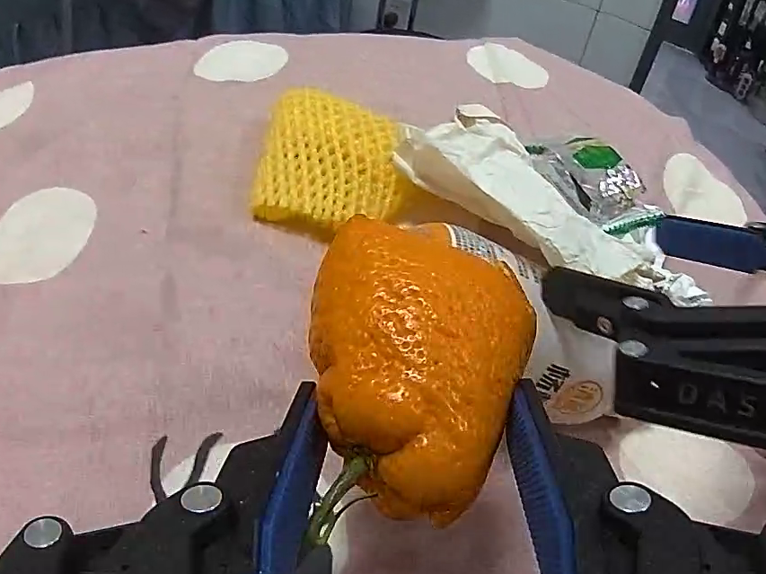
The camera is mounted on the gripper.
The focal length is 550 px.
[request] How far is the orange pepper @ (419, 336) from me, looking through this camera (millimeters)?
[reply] About 109 millimeters.
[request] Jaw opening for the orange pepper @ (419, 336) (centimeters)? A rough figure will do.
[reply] About 4 centimeters.
